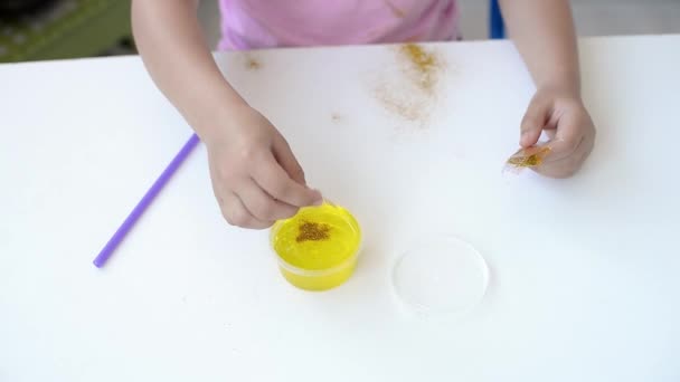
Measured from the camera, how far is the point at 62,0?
1372mm

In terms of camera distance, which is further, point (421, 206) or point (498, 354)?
point (421, 206)

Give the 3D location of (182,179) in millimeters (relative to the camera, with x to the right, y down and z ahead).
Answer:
(-167, -13, 630)

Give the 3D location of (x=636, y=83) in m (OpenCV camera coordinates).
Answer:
(0.36, -0.13, 0.71)

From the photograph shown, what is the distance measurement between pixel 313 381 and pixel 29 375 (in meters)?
0.24

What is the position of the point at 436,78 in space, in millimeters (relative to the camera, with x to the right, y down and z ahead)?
(117, -136, 716)

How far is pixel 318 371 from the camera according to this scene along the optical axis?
1.66 feet

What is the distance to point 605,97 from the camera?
697mm

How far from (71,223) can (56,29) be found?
930 mm

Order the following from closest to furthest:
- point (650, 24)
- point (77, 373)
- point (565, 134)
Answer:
point (77, 373)
point (565, 134)
point (650, 24)

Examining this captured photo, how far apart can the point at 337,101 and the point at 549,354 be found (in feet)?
1.17

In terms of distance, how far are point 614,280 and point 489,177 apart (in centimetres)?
16

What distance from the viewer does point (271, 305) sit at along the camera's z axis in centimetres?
54

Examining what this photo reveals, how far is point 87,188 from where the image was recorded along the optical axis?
625mm

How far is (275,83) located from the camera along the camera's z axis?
70cm

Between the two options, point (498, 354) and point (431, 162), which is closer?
point (498, 354)

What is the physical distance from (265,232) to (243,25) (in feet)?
1.25

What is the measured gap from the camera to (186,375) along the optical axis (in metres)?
0.51

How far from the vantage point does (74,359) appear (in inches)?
20.3

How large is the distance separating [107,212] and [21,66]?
0.88 feet

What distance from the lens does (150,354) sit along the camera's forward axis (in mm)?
519

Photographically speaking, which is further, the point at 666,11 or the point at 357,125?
the point at 666,11

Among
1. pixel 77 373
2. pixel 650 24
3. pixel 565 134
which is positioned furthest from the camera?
pixel 650 24
